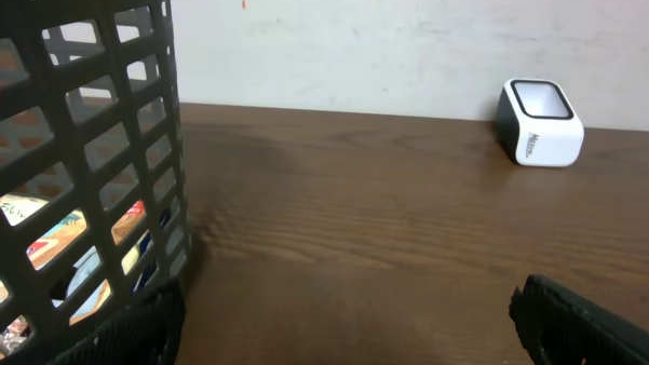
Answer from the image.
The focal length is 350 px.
Operator: Distance between end-effector fingertips and the scanner @ 539,122, in centimeters?
Robot: Roughly 44.3 centimeters.
